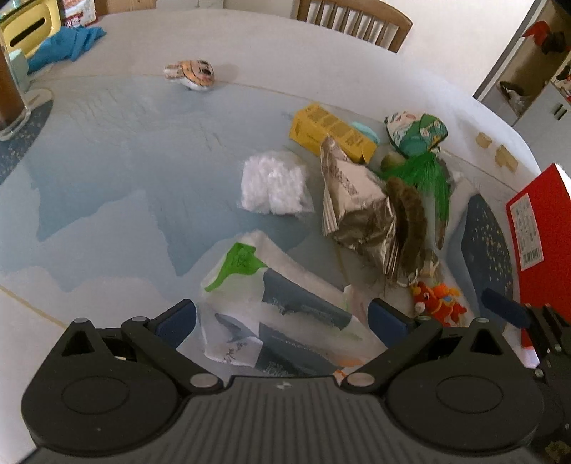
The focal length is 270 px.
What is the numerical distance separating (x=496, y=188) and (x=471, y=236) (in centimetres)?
14.4

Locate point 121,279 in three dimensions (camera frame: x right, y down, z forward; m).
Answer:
(-0.112, 0.028, 0.160)

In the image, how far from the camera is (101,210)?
178mm

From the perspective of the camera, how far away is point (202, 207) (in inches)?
7.71

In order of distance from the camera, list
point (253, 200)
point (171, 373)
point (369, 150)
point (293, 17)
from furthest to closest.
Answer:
point (293, 17) → point (369, 150) → point (253, 200) → point (171, 373)

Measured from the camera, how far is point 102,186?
0.187 meters

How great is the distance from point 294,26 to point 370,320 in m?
0.519

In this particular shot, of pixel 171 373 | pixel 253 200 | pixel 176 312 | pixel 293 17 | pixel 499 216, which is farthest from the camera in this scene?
pixel 293 17

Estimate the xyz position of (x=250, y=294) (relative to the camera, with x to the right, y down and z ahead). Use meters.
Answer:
(-0.016, 0.027, 0.131)

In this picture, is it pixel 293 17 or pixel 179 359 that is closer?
pixel 179 359

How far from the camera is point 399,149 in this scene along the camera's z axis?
247 mm

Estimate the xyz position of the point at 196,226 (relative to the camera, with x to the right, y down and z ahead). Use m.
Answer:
(-0.063, -0.009, 0.188)

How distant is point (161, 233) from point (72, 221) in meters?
0.084

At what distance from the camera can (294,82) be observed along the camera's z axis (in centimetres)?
29.2

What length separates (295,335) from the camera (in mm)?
130

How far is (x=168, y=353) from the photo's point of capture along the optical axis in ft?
0.231

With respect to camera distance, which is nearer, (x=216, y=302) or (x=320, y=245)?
(x=216, y=302)

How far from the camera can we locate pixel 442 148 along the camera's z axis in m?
0.299

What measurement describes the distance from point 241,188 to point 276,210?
30 mm

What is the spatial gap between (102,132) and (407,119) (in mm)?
321

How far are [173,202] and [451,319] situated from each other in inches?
9.60

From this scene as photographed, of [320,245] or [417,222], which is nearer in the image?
[417,222]

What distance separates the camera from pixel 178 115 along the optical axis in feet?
0.772
